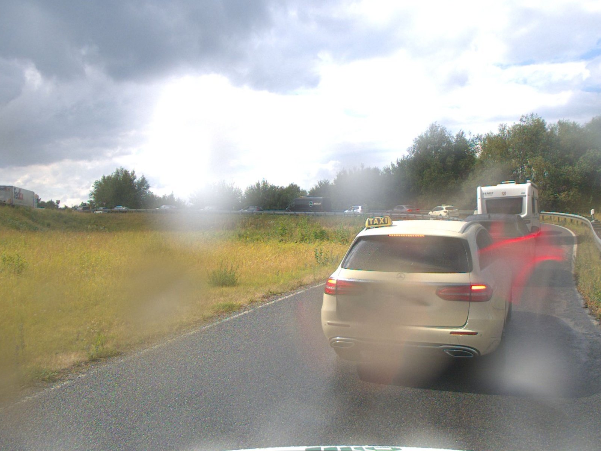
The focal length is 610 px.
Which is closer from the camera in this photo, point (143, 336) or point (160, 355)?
point (160, 355)

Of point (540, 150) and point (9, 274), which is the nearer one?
point (9, 274)

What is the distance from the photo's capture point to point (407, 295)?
558 centimetres

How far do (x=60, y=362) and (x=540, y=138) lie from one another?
70529 millimetres

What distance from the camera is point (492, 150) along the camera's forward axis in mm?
73499

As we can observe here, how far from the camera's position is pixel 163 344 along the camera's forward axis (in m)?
7.55

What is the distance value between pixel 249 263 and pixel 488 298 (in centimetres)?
1400

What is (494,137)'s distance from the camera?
72384 mm

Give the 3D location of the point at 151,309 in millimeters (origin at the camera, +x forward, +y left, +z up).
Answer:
(10844, 2625, -1423)

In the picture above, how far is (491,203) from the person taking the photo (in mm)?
26109

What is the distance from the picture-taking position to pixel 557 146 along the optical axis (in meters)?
67.7

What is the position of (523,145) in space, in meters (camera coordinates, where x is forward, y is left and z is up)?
(71.58, -26.63, 9.10)

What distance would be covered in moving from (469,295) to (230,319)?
4.80 m

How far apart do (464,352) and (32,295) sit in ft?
31.4

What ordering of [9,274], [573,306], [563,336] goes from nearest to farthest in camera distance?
[563,336], [573,306], [9,274]

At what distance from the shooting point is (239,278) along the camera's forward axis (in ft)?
48.4

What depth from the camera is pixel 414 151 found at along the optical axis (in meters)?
78.7

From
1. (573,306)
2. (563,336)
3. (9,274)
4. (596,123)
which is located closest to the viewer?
(563,336)

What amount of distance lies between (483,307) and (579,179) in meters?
67.2

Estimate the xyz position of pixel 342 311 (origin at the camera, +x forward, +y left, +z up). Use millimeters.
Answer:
(5829, -406, -789)

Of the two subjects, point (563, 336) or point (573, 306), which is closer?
point (563, 336)

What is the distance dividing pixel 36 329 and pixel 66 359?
8.60 feet

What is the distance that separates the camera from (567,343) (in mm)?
7265
